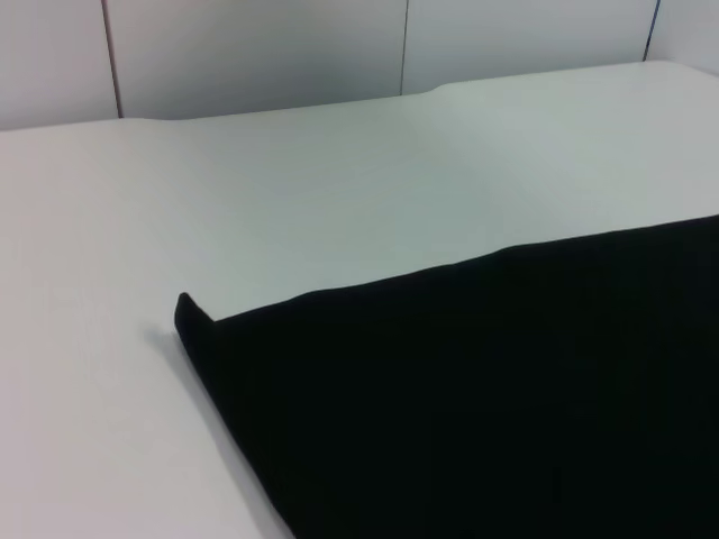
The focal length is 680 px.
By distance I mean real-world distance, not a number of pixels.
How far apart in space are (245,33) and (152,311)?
1.467 ft

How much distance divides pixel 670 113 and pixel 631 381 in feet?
1.715

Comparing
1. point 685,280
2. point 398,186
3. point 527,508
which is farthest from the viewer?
point 398,186

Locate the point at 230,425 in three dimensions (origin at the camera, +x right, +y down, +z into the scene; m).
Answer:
(-0.064, 0.081, 0.364)

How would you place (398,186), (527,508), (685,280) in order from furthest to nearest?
(398,186)
(685,280)
(527,508)

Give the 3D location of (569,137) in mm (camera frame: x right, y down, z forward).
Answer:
(233, -146, 739)

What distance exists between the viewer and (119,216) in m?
0.567

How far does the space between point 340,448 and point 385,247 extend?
0.708 ft

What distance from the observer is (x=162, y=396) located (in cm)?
38.7

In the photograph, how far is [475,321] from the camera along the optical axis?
0.448 m

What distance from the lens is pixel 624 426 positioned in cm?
37.5

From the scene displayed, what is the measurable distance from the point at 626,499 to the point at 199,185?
434 mm

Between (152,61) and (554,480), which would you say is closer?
(554,480)

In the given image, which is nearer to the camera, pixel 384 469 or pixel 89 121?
pixel 384 469

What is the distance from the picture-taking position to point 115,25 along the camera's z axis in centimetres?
71.2

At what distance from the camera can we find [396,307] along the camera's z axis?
0.458 meters

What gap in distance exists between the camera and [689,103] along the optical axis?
0.844 meters

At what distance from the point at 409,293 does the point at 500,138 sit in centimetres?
32.4

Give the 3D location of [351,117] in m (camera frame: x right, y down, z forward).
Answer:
(-0.001, -0.178, 0.778)

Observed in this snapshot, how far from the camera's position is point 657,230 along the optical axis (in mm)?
559

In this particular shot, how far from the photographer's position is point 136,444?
14.05 inches

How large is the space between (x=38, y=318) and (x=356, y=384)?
0.215 metres

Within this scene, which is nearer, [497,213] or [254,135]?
[497,213]
